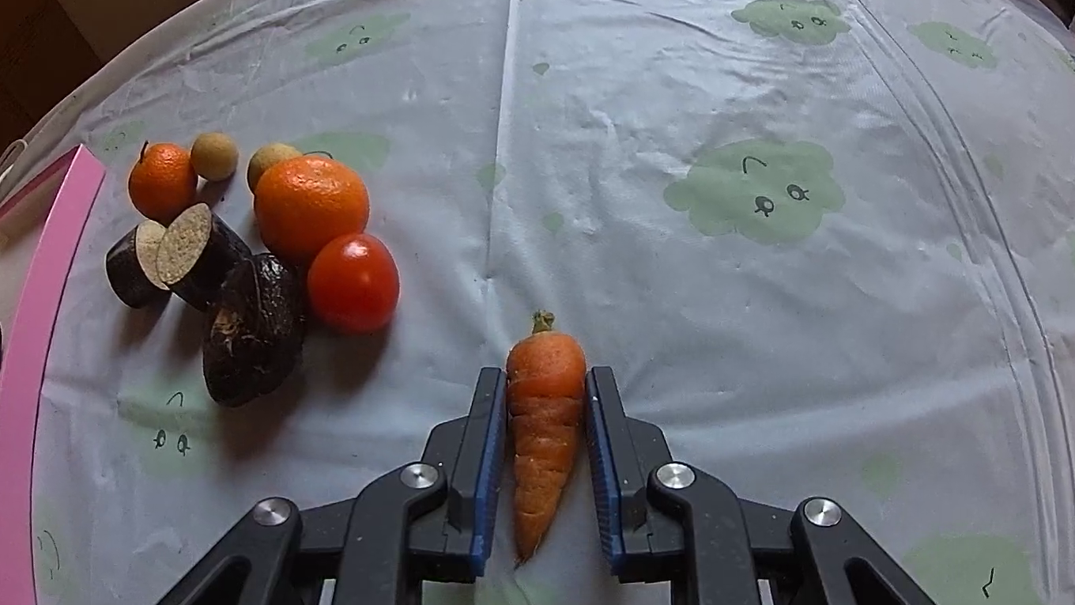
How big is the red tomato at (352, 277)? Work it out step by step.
Physical size ≈ 2.9 cm
Endpoints: (348, 234), (358, 334)
Apparent size = √((358 - 348)² + (334 - 234)²) = 100 px
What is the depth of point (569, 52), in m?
0.200
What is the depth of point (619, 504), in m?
0.072
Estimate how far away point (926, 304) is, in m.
0.119
